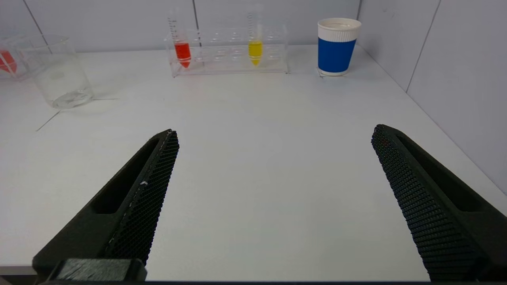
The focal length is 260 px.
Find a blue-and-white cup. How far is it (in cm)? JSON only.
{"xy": [338, 29], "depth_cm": 44.3}
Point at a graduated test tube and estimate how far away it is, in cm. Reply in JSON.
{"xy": [182, 52], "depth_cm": 50.7}
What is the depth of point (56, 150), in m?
0.351
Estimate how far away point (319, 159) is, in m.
0.319
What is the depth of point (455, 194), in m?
0.082
